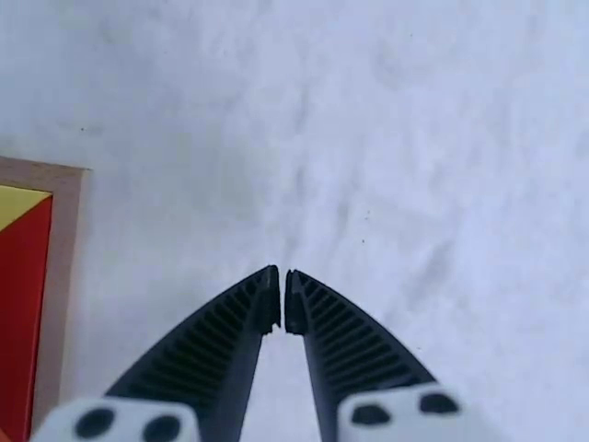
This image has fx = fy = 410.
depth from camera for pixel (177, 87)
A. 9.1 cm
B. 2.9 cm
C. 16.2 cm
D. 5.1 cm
C.
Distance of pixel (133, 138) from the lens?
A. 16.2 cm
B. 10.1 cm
A.
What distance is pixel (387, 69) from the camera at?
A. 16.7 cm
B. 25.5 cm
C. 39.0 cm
A.
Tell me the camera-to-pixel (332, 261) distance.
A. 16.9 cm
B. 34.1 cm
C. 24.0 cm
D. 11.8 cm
A.
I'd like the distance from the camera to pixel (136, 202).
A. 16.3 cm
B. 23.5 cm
A.
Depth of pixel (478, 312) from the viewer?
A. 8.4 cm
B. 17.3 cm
B.
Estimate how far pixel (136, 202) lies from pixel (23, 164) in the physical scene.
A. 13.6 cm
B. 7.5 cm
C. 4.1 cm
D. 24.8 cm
C.
